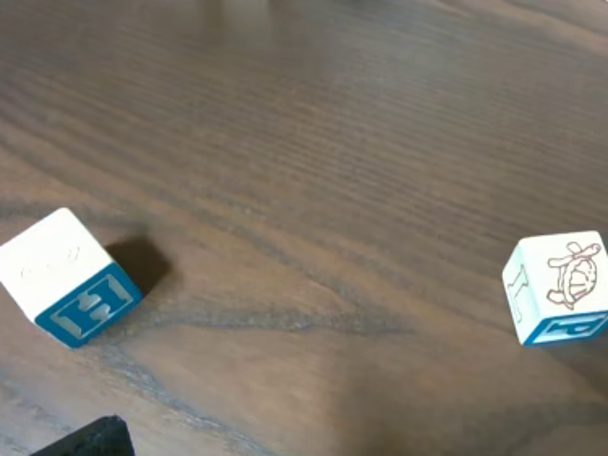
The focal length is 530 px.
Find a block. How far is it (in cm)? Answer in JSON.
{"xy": [67, 283], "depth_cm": 16.7}
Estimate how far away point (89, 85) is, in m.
0.24
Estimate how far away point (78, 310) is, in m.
0.17
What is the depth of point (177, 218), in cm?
21.4
